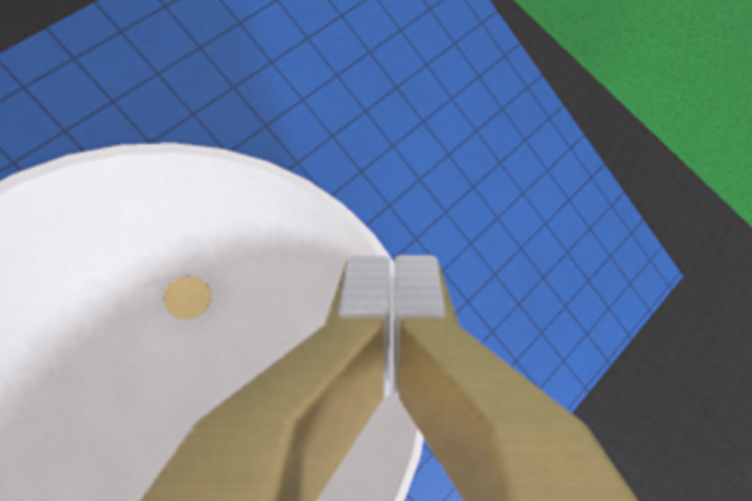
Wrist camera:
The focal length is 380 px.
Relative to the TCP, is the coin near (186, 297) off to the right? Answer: No
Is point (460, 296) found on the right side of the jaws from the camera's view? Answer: Yes
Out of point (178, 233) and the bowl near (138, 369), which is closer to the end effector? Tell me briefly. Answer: It would be point (178, 233).
